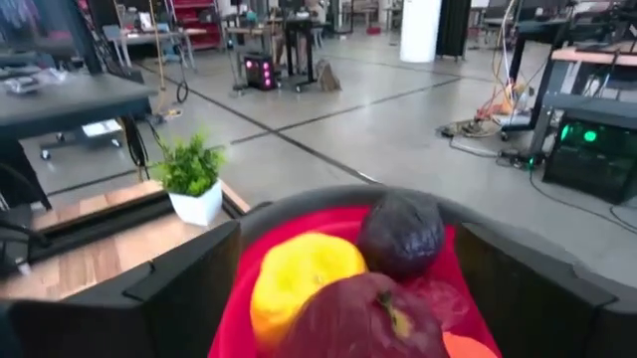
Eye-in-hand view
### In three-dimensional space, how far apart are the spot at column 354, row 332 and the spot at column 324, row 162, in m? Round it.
approx 2.42 metres

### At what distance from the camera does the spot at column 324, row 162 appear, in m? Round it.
Close to 2.52 metres.

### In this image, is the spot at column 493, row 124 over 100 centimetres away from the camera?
yes

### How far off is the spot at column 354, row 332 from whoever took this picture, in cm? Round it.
Estimated at 11 centimetres.

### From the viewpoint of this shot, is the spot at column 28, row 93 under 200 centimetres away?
yes

